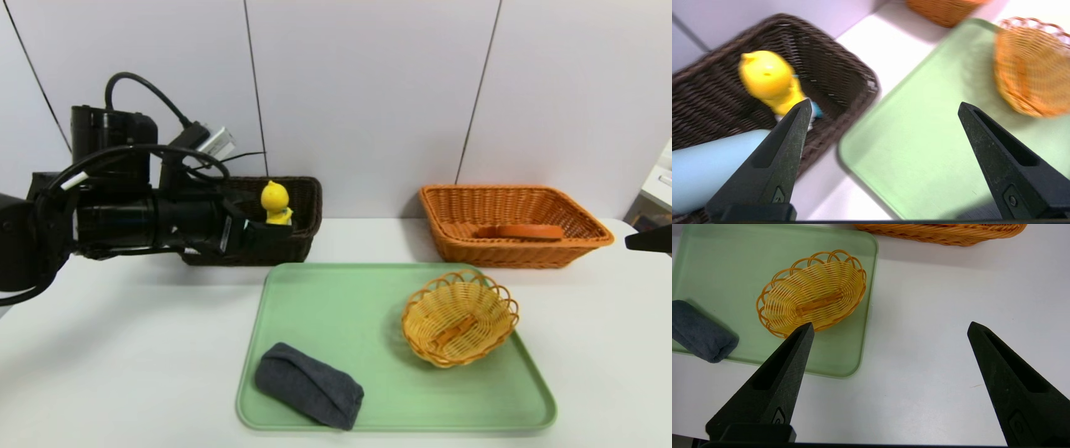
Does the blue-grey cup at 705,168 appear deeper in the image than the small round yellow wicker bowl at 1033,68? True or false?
false
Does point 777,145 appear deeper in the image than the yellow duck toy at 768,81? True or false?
false
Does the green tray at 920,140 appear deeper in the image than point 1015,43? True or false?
false
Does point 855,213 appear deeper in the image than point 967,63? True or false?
false
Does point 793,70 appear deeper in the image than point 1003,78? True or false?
true
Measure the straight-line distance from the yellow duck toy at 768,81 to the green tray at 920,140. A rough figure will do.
Somewhere around 212 mm.
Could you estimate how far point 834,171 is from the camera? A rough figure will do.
Depth: 283 mm.
